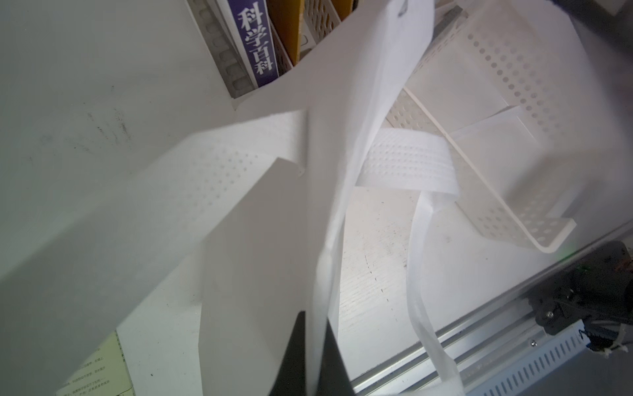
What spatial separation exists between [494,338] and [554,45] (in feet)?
1.680

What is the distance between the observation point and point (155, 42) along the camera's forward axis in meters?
0.336

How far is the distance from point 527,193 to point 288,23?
0.444m

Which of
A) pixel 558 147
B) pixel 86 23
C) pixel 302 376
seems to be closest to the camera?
pixel 302 376

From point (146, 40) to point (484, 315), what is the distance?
2.177 ft

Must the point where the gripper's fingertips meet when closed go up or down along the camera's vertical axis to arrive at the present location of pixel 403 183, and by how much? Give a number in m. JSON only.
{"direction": "up", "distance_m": 0.055}

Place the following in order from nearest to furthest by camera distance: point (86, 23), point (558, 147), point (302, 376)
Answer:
1. point (302, 376)
2. point (86, 23)
3. point (558, 147)

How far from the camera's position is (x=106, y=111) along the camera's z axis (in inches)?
12.55

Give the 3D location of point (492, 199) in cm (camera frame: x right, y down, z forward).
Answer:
(23.6, 0.5, 29.2)

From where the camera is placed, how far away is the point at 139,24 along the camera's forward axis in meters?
0.336

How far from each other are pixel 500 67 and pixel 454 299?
14.18 inches

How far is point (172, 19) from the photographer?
1.121 feet

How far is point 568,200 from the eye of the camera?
1.039ft

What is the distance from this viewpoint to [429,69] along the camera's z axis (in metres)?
0.381

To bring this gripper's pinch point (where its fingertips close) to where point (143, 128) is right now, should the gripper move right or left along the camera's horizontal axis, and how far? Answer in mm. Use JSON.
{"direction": "left", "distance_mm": 246}

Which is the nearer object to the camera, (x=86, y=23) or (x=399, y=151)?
(x=399, y=151)

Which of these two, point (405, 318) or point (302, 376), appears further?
point (405, 318)

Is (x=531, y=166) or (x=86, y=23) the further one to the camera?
(x=531, y=166)

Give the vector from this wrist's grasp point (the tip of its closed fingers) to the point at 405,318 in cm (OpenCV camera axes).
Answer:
(14.3, 12.7, 24.7)

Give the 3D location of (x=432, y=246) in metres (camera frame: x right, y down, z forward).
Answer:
(0.192, 0.076, 0.357)

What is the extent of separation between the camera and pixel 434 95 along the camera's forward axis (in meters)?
0.377

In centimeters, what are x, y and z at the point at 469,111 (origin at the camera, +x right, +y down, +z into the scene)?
(27.1, -13.5, 38.2)

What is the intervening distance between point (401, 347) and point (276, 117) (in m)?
0.387

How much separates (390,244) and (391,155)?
29.6cm

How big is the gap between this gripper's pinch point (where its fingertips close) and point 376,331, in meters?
0.295

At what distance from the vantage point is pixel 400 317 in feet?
1.121

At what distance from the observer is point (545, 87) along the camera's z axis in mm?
343
